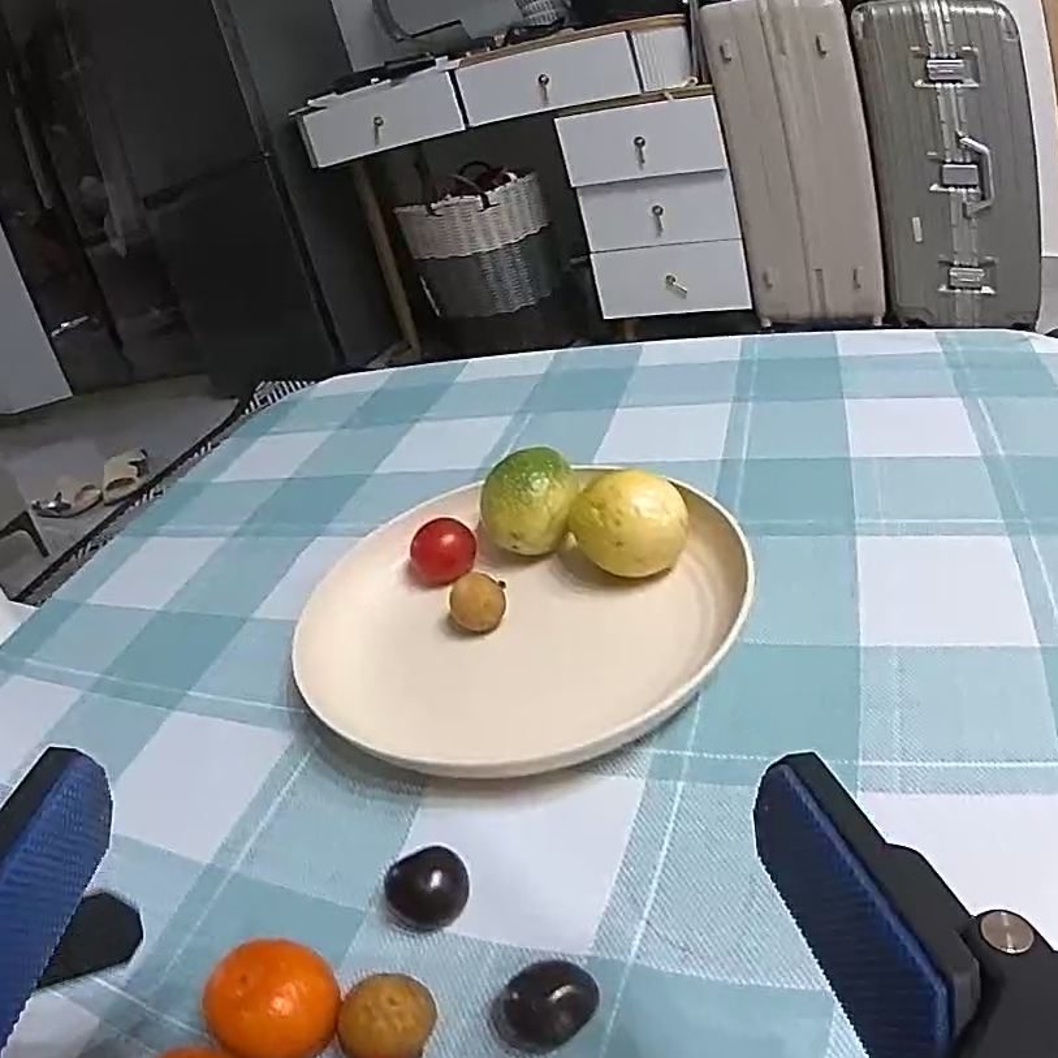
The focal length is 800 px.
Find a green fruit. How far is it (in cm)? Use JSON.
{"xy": [527, 499], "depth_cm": 36.3}
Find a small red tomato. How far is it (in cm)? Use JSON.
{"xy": [443, 551], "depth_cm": 37.9}
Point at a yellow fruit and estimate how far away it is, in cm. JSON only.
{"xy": [631, 525], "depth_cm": 32.4}
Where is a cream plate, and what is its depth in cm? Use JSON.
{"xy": [605, 700], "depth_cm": 29.5}
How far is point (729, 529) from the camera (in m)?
0.325
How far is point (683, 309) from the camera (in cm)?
164.7
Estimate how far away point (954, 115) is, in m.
1.097
